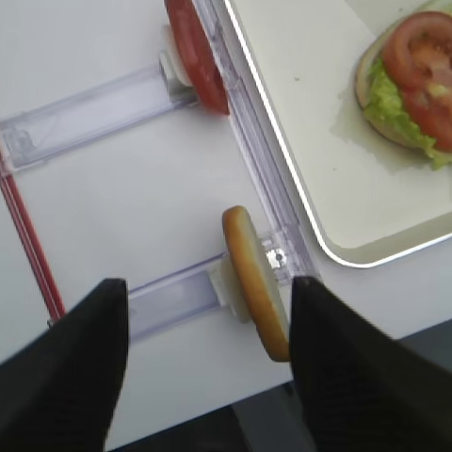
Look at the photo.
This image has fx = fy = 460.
How far the fingers are from the red tomato slice at pixel 191,42? A rough figure will do. Don't use digits. seven inches
